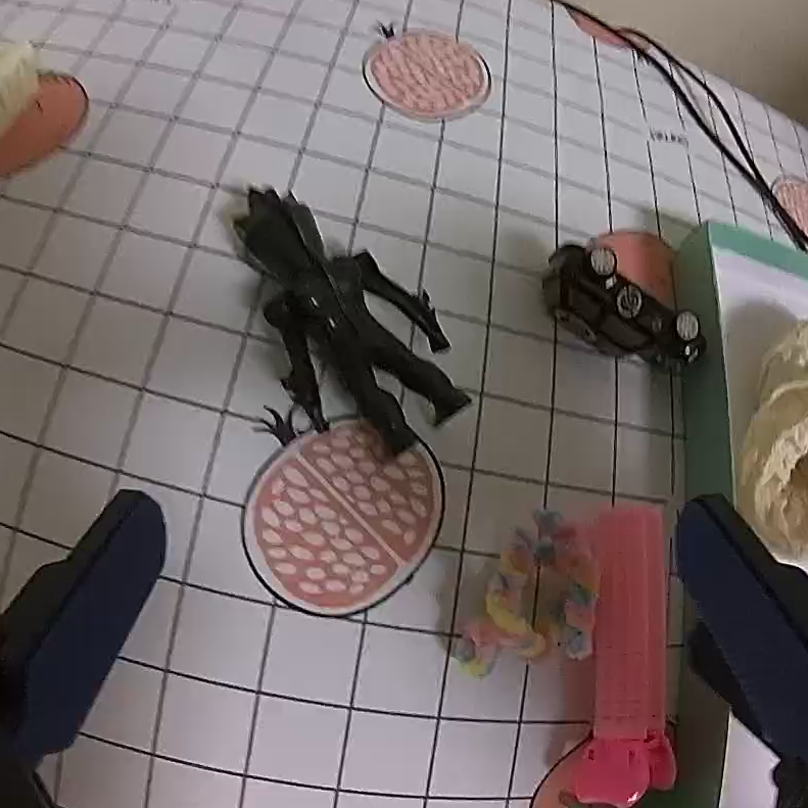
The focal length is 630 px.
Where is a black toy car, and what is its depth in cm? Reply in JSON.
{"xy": [591, 298], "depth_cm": 23.3}
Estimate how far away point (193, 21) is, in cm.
27.4
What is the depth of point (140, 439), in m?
0.190
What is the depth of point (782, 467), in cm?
23.3
